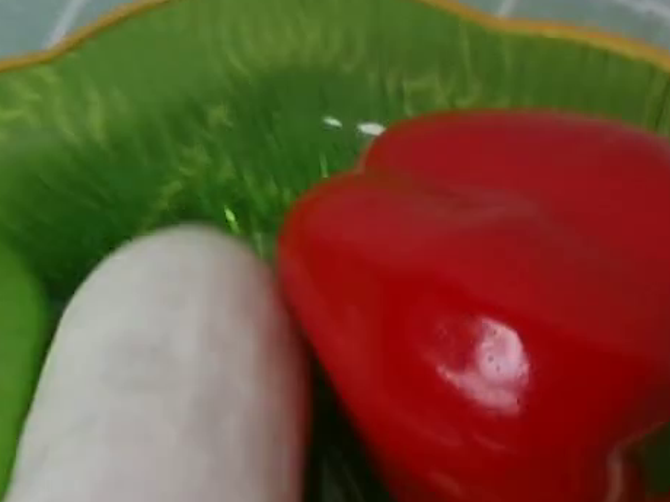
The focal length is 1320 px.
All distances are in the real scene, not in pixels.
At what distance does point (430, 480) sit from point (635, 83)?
0.091 meters

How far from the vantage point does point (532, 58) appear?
0.267m

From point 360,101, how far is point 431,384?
0.275 ft

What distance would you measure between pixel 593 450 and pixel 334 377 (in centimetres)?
5.0

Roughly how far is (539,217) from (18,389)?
101 mm

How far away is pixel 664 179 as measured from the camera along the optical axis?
224mm

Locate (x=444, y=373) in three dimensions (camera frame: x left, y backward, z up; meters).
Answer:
(-0.017, -0.214, -0.020)

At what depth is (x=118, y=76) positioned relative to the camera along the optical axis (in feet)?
0.943

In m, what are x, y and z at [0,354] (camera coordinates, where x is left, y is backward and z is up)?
(0.064, -0.248, -0.020)

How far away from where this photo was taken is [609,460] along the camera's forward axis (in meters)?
0.206

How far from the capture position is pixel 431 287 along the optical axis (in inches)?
8.67

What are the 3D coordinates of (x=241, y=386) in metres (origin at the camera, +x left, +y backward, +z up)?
(0.016, -0.229, -0.024)

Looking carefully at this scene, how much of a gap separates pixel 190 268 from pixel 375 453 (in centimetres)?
4.9

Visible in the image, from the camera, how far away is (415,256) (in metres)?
0.226

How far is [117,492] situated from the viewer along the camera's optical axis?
0.719 ft

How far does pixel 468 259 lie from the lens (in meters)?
0.220

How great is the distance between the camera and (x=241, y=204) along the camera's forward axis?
29.2 centimetres
